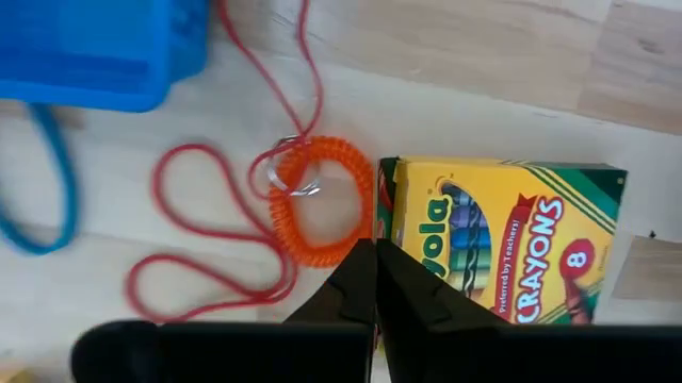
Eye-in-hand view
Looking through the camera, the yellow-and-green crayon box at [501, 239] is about 0.127 m away.
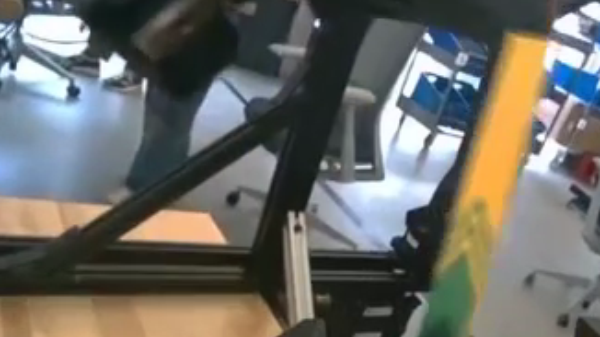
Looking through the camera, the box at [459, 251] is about 0.130 m away.
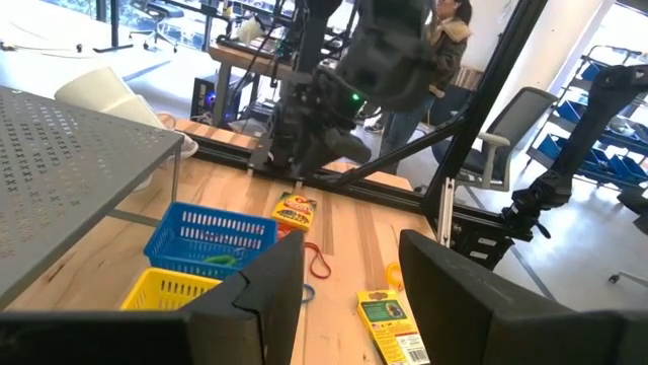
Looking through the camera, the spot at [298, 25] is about 0.605 m away.
